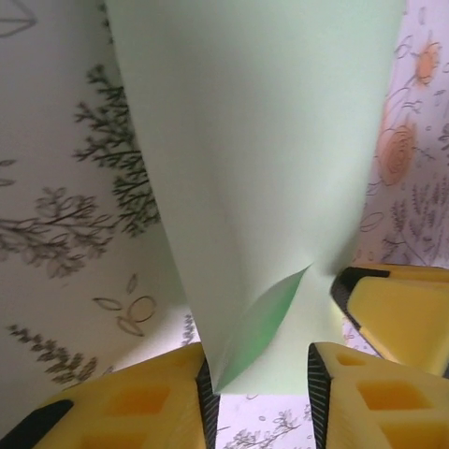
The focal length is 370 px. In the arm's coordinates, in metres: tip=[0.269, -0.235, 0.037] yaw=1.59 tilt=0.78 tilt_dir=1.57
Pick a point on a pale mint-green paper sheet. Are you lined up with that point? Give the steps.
Pale mint-green paper sheet: at (255, 97)
Spot straight below the gripper: (227, 330)
Error right in the image ~ 0.018 m
Error up in the image ~ 0.060 m
Image right, in the arm's axes = (cos(yaw), sin(yaw)) = (cos(1.59), sin(1.59)) = (-0.019, 1.000)
Image up, in the arm's axes = (-sin(yaw), cos(yaw)) = (-1.000, -0.019)
Move = error right * image right + error up * image up = 0.018 * (-0.019, 1.000) + 0.060 * (-1.000, -0.019) = (-0.060, 0.017) m
Goal = tip + move = (0.269, -0.235) + (-0.060, 0.017) = (0.209, -0.218) m
Distance to move = sqrt((-0.060)**2 + 0.017**2) = 0.062 m
Lined up (within 0.02 m)? 0.062 >= 0.02, so no
